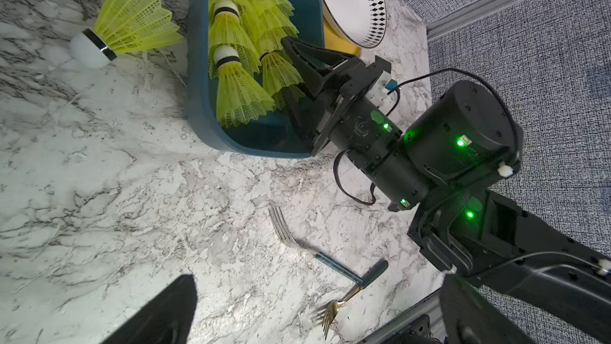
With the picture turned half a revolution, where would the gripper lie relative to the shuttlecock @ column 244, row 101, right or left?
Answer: left
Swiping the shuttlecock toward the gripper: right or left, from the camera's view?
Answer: right
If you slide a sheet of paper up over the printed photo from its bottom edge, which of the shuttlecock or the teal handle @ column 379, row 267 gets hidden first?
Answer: the teal handle
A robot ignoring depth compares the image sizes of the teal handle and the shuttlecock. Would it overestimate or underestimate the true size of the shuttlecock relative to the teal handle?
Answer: overestimate
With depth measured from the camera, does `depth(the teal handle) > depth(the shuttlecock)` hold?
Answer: yes
